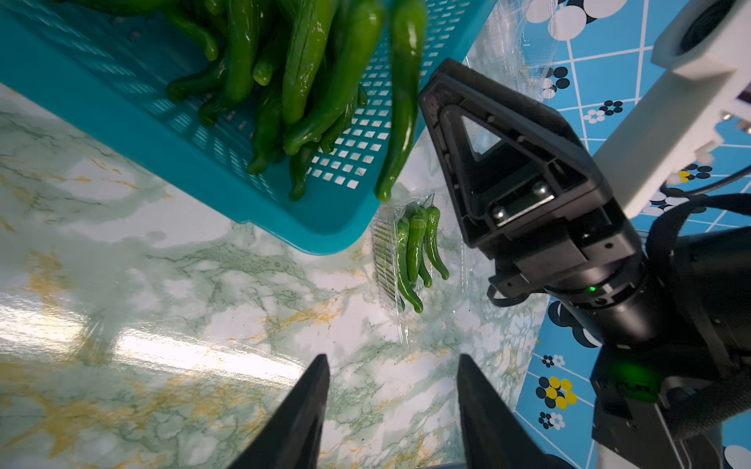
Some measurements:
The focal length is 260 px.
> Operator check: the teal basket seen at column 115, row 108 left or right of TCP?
Left
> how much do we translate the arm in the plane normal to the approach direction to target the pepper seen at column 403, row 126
Right by 0.9 cm and up by 6.7 cm
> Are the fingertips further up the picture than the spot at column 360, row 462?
Yes
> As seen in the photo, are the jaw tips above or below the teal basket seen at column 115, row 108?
Below
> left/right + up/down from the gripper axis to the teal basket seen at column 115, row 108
Left by 9.9 cm and up by 7.9 cm
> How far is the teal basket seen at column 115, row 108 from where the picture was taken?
9.6 cm
